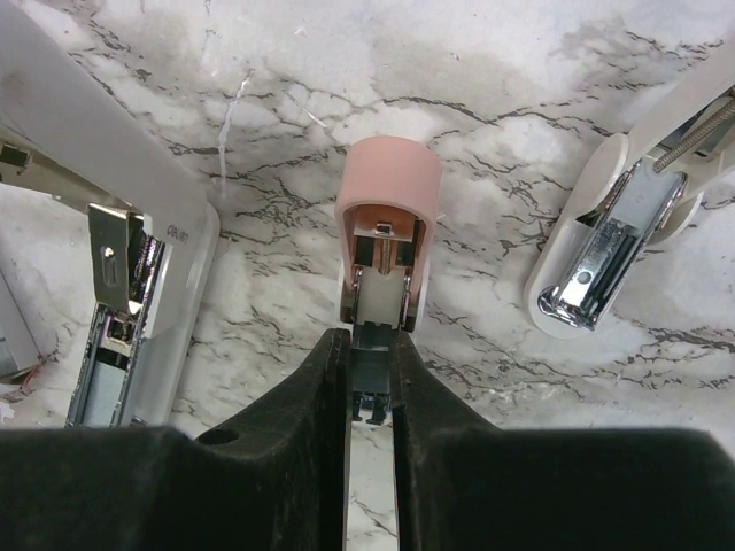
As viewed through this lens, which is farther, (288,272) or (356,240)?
(288,272)

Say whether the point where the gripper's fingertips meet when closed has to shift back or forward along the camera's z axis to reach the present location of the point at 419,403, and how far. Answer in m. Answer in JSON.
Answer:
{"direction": "back", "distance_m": 0.061}

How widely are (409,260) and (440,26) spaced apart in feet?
0.251

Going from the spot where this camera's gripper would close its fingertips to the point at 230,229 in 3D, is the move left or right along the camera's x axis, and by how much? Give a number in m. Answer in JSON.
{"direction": "left", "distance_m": 0.049}

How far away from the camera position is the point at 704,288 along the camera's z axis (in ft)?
0.541

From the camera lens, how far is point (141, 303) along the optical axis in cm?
15.1

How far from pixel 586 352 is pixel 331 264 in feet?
0.314

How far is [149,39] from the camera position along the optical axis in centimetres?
16.5

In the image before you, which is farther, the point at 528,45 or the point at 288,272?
the point at 288,272

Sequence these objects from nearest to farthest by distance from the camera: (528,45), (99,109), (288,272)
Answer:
(99,109), (528,45), (288,272)

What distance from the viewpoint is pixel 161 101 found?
169 mm

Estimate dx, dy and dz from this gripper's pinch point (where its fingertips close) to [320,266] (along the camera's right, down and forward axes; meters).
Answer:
(-0.017, -0.023, 0.027)

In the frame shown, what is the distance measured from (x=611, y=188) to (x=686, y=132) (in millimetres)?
24

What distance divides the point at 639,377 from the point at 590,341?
0.023 m

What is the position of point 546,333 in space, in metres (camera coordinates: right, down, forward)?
(0.063, 0.021, 0.173)

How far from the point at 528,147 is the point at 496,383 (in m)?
0.083

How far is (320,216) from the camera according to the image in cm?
17.2

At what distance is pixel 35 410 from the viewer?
19.8 cm

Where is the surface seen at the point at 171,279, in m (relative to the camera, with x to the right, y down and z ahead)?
(-0.059, 0.001, 0.153)

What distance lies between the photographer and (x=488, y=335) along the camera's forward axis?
17.5 cm

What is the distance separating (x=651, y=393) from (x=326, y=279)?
4.88 inches

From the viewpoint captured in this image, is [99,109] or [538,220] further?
[538,220]

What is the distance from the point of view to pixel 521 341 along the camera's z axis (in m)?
0.175

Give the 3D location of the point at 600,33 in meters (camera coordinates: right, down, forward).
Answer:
(0.073, -0.076, 0.152)

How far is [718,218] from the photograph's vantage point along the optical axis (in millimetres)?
160

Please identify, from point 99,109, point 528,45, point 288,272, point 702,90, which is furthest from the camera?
point 288,272

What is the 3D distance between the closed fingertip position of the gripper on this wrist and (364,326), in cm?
0.9
